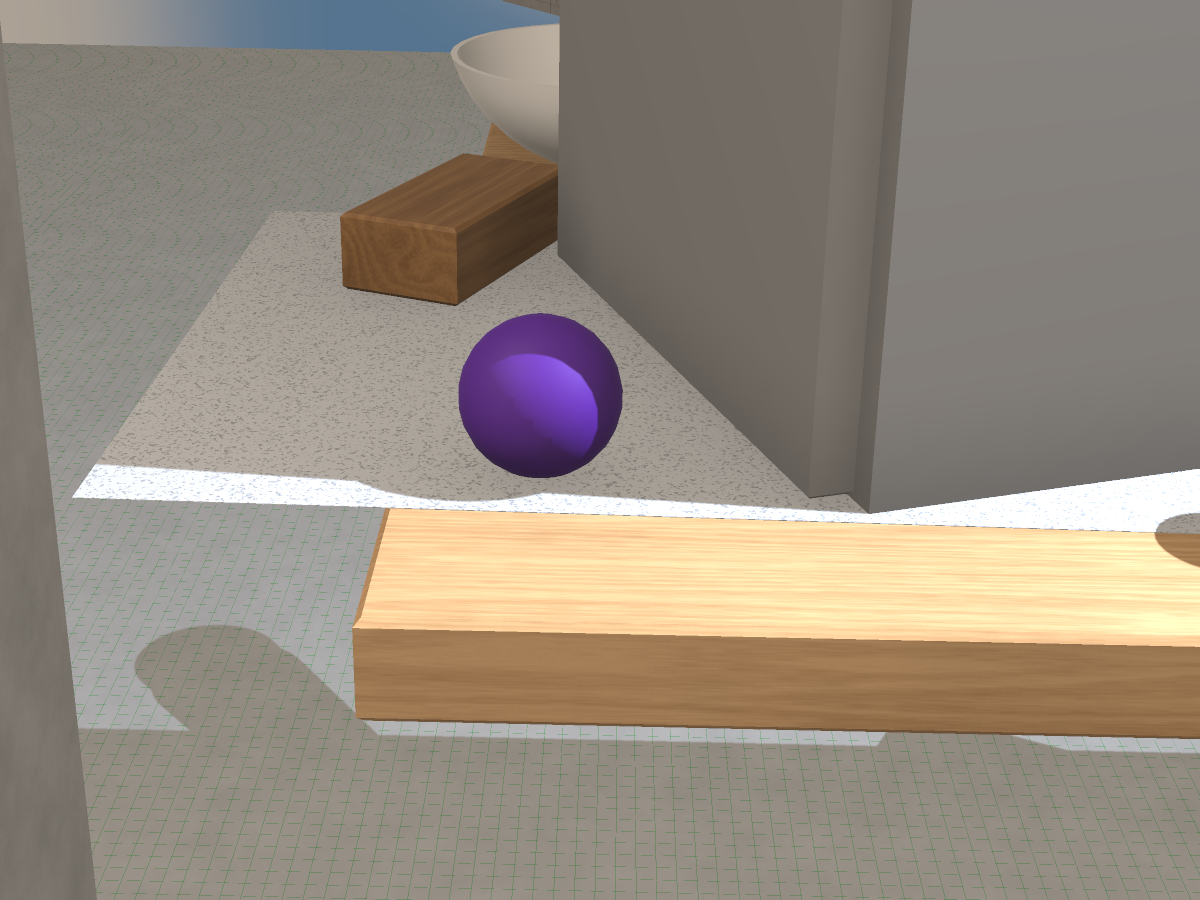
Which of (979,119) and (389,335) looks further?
(389,335)

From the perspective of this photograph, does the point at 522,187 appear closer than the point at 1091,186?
No

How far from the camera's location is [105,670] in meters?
2.028

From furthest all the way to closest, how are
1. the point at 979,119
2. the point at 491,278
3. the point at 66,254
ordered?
the point at 66,254 > the point at 491,278 > the point at 979,119

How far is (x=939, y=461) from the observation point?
0.517m

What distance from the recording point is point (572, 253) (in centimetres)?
70.1

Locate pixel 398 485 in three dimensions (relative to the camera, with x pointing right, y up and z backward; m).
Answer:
(-0.057, -0.010, -0.528)

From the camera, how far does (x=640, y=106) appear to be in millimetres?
612

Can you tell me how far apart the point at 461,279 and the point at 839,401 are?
202mm

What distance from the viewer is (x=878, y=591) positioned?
1.558ft

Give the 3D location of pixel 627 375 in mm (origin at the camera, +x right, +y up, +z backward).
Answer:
(9, 25, -611)

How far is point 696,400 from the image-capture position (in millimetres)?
592

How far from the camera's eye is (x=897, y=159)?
47.7 centimetres

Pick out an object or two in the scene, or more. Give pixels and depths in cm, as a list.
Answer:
- ball (540,395): 50.6 cm

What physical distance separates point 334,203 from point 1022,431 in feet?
10.804

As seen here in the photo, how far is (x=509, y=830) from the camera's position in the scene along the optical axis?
69.67 inches

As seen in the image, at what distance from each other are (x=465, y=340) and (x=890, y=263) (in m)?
0.195

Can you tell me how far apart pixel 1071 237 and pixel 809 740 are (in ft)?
4.821
